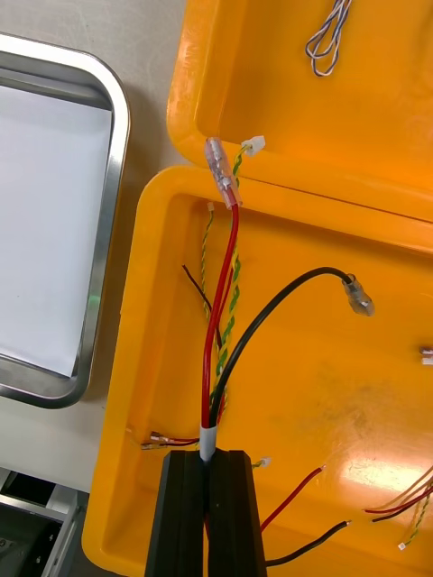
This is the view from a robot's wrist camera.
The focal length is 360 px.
Of the point at (415, 188) and the point at (395, 430), the camera is farther from the point at (395, 430).
The point at (161, 104) appears at a camera distance of 245 mm.
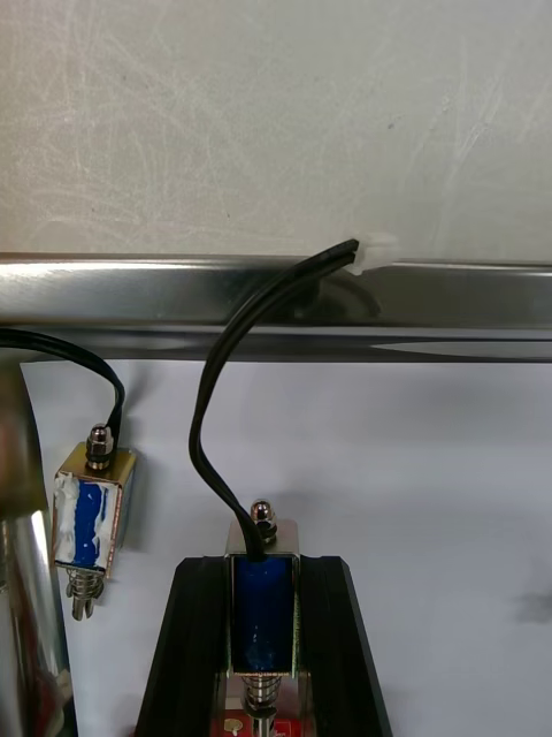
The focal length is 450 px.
The point at (254, 37) appears at a camera distance of 95 mm.
